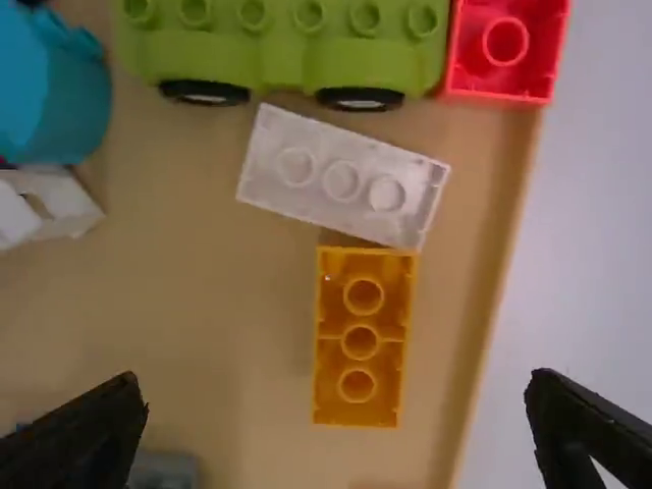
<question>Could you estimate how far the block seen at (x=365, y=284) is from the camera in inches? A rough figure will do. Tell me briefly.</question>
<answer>Estimated at 5 inches.</answer>
